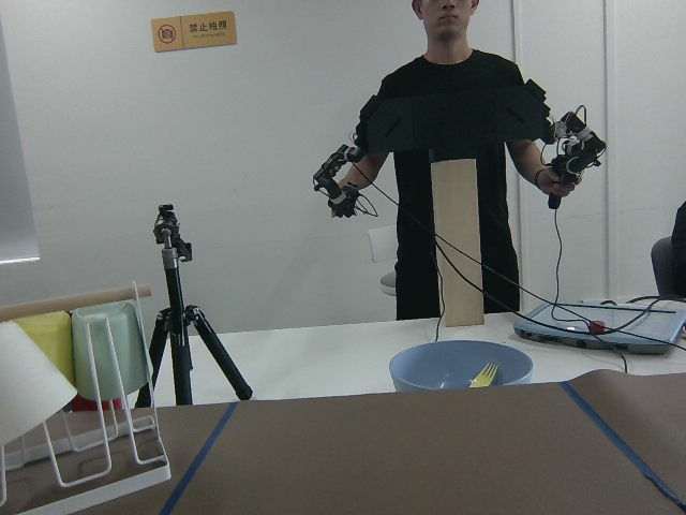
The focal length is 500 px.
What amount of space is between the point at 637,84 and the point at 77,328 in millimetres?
2613

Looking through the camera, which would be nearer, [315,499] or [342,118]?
[315,499]

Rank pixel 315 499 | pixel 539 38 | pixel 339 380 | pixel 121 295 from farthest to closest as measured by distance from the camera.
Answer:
pixel 539 38, pixel 339 380, pixel 121 295, pixel 315 499

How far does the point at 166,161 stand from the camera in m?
2.385

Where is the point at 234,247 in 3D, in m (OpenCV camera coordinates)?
(-0.536, -0.065, 2.447)

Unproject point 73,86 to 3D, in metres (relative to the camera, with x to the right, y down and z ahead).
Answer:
(-1.267, -0.816, 2.333)

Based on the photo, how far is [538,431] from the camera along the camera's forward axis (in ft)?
1.584

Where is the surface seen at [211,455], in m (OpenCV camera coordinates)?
(-0.131, 0.193, 0.494)

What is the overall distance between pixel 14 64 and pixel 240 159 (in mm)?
1135

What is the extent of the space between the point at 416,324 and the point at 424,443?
2.462ft

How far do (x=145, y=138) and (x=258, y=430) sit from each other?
2.159 m

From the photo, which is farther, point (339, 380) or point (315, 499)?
point (339, 380)

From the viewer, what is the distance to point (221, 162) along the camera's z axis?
2.387 meters

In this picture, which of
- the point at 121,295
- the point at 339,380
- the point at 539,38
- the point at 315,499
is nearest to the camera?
the point at 315,499

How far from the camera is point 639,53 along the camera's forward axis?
2294 mm

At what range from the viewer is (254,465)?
470 millimetres

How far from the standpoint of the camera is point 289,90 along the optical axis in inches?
92.19

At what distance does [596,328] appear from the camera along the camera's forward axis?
957mm

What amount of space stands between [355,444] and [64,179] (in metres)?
2.410

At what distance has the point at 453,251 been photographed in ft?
3.812

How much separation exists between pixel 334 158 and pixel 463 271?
17.92 inches

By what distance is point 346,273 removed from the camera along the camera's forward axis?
2465 mm

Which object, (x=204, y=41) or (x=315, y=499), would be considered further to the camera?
(x=204, y=41)
